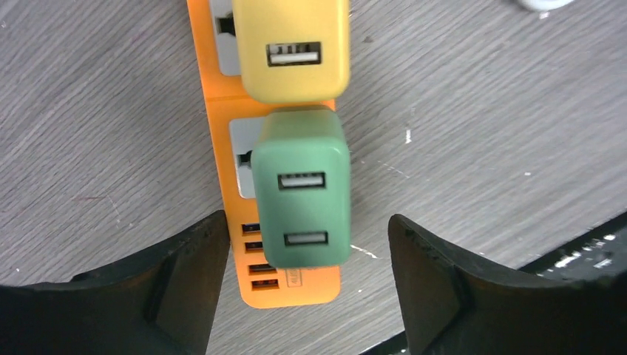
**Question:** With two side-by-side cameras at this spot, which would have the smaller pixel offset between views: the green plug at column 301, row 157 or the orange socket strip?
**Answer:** The orange socket strip

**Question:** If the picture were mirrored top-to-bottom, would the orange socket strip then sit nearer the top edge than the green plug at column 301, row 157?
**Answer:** Yes

